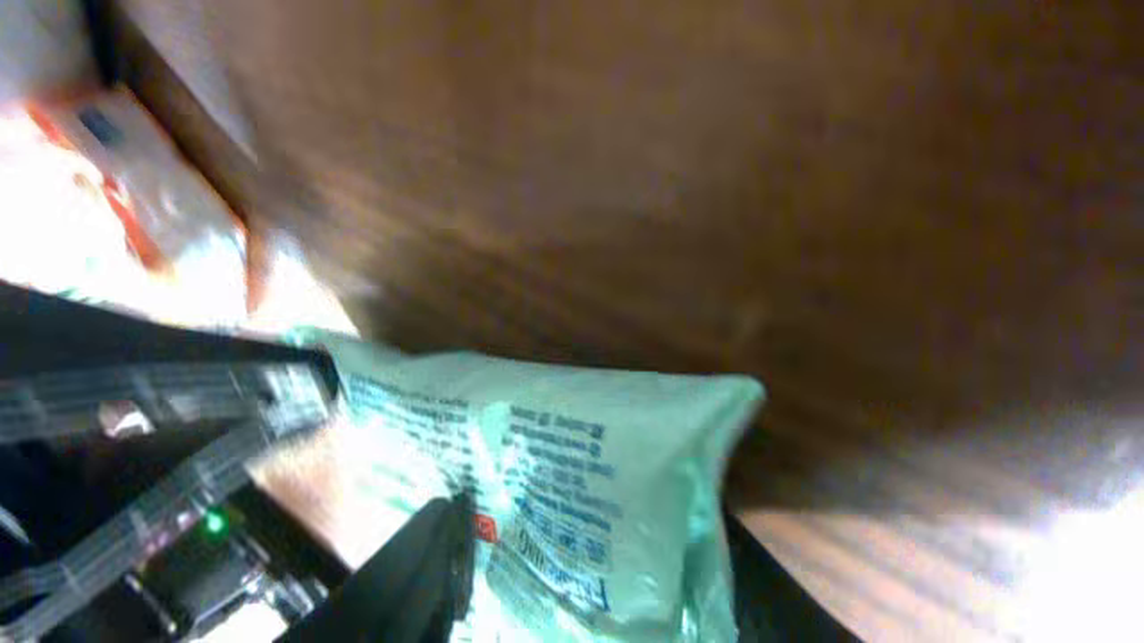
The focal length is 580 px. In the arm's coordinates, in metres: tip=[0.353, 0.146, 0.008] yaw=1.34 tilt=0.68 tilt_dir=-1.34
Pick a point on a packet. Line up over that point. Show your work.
Packet: pixel (572, 474)
Where the gripper would land: (565, 532)
Offset right in the image: about 0.001 m
Offset up in the image: about 0.018 m
Image right, in the arm's axes = (cos(yaw), sin(yaw)) = (cos(1.34), sin(1.34)) = (0.229, 0.973)
Image up, in the arm's axes = (-sin(yaw), cos(yaw)) = (-0.973, 0.229)
Move = offset right * image right + offset up * image up = 0.001 * (0.229, 0.973) + 0.018 * (-0.973, 0.229) = (-0.017, 0.005) m
Goal = tip + move = (0.353, 0.146) + (-0.017, 0.005) = (0.336, 0.151) m
Length of the move = sqrt((-0.017)^2 + 0.005^2) = 0.018 m
Lined up to begin with (within 0.02 m)? 0.018 < 0.02, so yes
